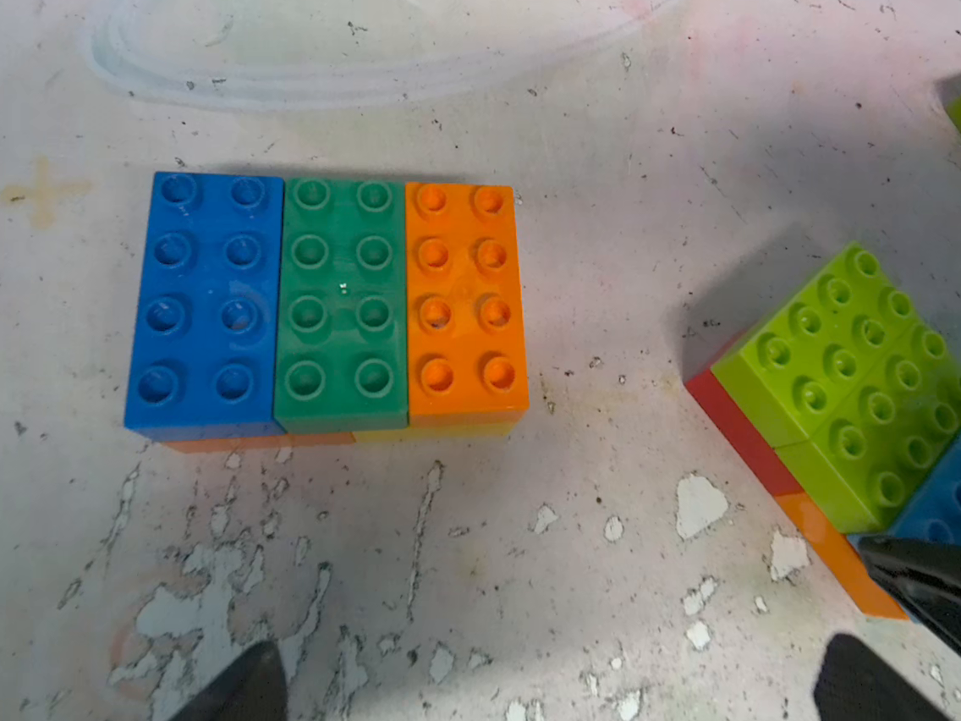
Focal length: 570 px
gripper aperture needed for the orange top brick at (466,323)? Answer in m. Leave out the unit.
0.030
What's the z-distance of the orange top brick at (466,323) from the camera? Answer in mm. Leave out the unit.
156
